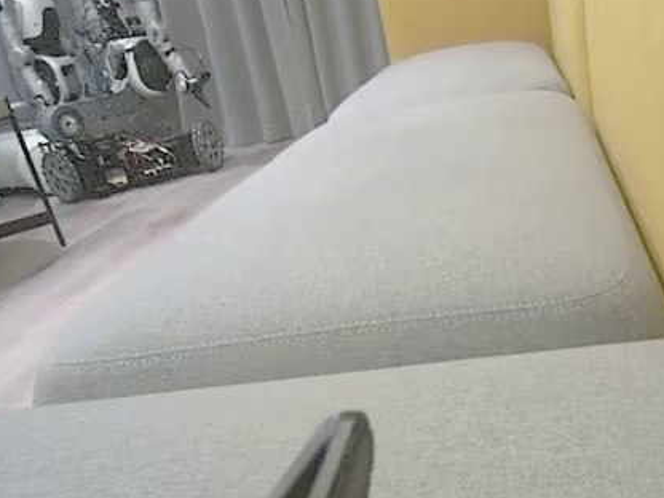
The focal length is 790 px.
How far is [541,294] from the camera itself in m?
0.62

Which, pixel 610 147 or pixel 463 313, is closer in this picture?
pixel 463 313

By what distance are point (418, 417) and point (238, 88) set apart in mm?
3657

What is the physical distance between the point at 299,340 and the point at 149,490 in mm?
287

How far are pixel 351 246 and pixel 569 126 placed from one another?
0.58 metres

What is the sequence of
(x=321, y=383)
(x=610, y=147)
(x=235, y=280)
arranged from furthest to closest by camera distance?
(x=610, y=147) → (x=235, y=280) → (x=321, y=383)

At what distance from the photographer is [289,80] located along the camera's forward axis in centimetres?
387.2

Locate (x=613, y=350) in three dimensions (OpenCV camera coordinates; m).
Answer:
(0.157, 0.055, 0.423)

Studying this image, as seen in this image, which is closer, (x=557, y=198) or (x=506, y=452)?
(x=506, y=452)

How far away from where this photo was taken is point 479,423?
0.36m

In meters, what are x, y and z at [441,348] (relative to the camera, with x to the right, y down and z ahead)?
(0.085, 0.078, 0.623)

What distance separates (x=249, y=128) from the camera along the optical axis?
3.97 m

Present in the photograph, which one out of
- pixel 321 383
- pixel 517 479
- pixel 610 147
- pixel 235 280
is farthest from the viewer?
pixel 610 147

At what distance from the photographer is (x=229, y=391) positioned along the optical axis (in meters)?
0.48

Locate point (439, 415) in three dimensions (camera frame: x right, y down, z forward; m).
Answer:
(0.051, 0.081, 0.382)

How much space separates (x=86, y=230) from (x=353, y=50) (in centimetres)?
152.4

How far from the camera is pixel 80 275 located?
2.33 metres

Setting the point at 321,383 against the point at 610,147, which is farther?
the point at 610,147

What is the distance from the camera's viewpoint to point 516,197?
0.81m

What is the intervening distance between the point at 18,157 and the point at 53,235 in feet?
2.78

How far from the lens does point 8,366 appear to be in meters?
1.76

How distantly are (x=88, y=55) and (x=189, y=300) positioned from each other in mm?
3173

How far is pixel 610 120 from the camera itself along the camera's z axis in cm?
105.4
